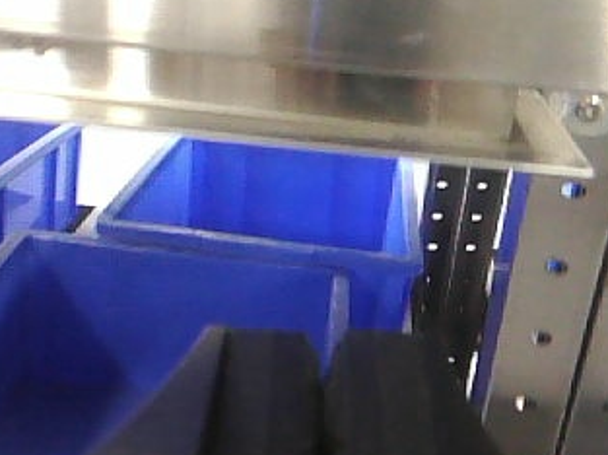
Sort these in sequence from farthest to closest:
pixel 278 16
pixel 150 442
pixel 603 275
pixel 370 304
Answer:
1. pixel 370 304
2. pixel 603 275
3. pixel 278 16
4. pixel 150 442

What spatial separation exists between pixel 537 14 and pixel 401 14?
0.048 metres

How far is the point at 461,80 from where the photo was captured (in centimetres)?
34.9

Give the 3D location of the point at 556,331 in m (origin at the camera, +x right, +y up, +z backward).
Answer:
(0.149, -0.061, -0.568)

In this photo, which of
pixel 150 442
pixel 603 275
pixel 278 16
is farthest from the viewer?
pixel 603 275

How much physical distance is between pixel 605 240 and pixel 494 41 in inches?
9.05

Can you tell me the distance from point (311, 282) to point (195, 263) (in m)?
0.113

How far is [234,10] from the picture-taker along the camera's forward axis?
0.342 m

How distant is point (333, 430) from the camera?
10.0 cm

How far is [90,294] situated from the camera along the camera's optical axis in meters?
0.935

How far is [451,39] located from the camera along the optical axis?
0.342m

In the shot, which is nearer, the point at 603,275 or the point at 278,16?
the point at 278,16

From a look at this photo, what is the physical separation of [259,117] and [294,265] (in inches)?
21.32

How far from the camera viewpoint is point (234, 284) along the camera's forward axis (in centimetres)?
91.8

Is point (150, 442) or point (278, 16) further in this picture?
point (278, 16)

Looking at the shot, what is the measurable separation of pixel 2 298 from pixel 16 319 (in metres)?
0.040

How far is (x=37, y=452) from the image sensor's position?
2.841 feet

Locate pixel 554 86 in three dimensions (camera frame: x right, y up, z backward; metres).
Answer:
(0.091, 0.051, -0.348)

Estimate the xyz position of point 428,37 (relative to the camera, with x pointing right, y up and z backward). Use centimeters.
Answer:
(4.5, 6.8, -34.2)

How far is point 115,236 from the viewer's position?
92.4cm

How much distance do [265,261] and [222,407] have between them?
31.74 inches

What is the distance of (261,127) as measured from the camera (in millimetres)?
369

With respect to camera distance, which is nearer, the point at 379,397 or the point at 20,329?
the point at 379,397
